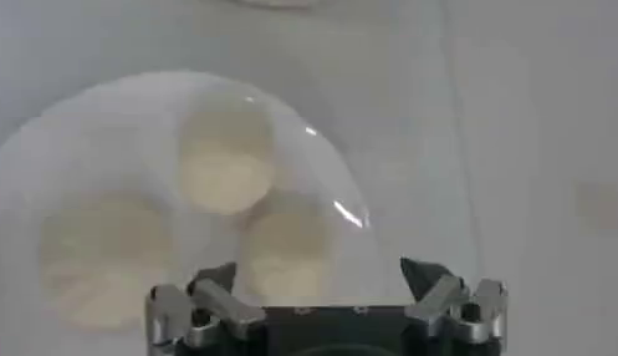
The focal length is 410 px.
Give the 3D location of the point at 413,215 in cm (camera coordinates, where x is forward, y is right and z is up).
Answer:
(43.9, 11.2, -4.1)

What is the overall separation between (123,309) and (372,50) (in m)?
0.353

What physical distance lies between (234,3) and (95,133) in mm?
178

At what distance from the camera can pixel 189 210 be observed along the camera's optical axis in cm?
30.0

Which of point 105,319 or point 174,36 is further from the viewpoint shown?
point 174,36

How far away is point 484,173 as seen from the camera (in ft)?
1.609

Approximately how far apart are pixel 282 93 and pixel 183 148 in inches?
4.49

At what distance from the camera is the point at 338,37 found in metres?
0.427

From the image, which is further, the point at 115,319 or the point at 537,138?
the point at 537,138

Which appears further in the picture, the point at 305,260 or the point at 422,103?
the point at 422,103

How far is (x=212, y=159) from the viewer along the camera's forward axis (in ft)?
1.029

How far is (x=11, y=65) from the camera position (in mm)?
258

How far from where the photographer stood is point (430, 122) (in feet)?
1.588

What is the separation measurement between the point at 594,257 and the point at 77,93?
46.3 centimetres

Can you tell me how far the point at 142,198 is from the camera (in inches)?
11.11

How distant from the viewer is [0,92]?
25.2cm

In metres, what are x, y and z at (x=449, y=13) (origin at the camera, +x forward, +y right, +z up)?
(0.542, 0.189, 0.221)

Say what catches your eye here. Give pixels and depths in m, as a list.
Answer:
- baozi (100, 255): 0.261 m
